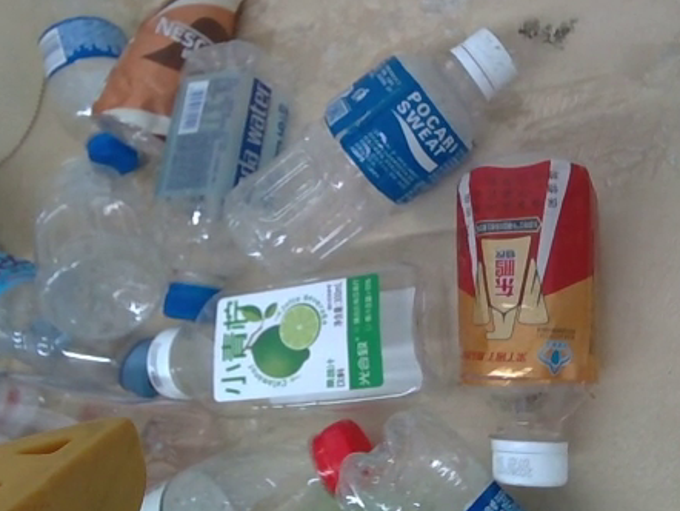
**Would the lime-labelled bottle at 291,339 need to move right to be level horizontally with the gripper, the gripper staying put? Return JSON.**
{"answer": true}

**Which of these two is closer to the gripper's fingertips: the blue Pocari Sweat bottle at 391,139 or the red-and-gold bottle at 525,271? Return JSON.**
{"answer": "red-and-gold bottle"}

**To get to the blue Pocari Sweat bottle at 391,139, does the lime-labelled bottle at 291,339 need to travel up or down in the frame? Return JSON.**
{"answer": "up"}

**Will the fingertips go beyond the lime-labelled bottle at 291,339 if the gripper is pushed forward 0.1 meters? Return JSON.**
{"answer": false}

